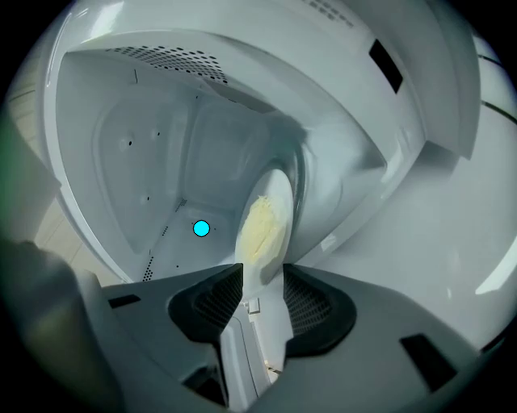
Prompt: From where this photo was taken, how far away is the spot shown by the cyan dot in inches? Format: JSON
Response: {"value_in": 12.3}

